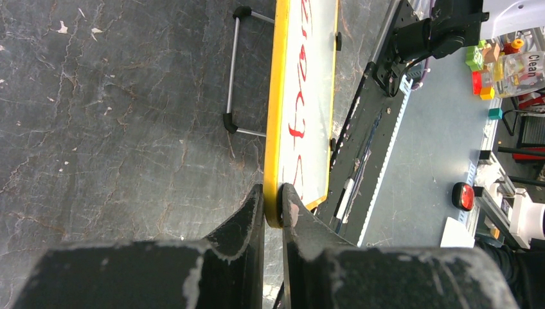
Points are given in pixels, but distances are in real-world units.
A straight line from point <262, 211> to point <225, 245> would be 31 mm long.
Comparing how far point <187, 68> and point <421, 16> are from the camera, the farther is point <421, 16>.
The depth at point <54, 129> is 239 mm.
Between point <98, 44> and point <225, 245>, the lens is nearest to point <225, 245>.
